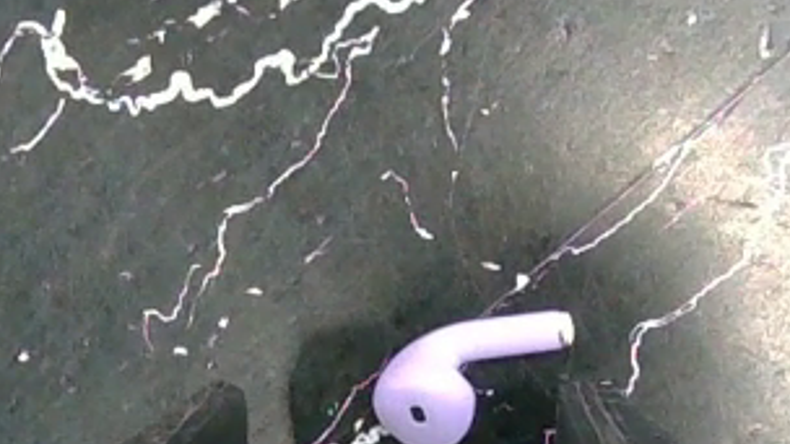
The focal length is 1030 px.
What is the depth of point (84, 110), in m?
0.176
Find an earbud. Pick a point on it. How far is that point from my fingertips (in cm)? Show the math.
Where the fingertips would meet: at (398, 400), depth: about 14.9 cm
Earbud: at (419, 398), depth: about 16.1 cm
Forward = object depth - fingertip depth = 16.1 - 14.9 = 1.2 cm
Right of the fingertips: about 0.3 cm
Down from the fingertips: about 0.1 cm
Straight-line distance = sqrt(forward^2 + right^2 + down^2) = sqrt(1.2^2 + 0.3^2 + 0.1^2) = 1.2 cm
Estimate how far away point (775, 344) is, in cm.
15.7
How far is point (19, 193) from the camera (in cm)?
17.9
